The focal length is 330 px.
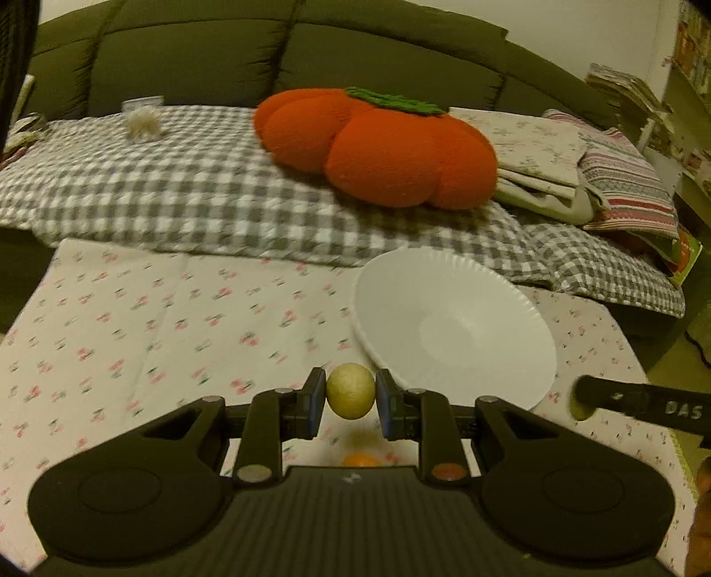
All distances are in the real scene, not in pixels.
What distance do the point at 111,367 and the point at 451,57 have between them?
94.6cm

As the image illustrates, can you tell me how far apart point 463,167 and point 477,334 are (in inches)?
7.82

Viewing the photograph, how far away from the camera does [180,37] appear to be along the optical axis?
57.5 cm

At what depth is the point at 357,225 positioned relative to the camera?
0.379 meters

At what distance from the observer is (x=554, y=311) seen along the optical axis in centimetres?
39.4

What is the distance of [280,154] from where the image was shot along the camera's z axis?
36.3cm

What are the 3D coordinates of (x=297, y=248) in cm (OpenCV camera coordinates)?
(-5.8, -5.5, 35.7)

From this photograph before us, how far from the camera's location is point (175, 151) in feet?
1.271

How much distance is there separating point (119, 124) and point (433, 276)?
0.745 meters

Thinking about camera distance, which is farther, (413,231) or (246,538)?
(413,231)

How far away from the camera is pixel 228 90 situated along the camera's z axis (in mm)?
660

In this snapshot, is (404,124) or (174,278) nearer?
(174,278)

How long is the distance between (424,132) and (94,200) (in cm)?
41.6

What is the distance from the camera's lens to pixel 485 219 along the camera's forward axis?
18.03 inches

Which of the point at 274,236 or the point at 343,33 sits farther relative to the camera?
the point at 343,33

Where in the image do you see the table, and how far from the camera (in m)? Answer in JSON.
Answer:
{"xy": [133, 320], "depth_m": 0.264}

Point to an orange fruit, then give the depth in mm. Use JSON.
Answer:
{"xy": [359, 460], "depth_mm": 197}

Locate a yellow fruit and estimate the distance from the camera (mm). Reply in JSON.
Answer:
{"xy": [350, 391], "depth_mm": 140}

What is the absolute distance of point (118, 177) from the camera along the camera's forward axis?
0.322 meters

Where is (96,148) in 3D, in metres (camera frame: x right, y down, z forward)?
(-0.440, -0.258, 0.402)
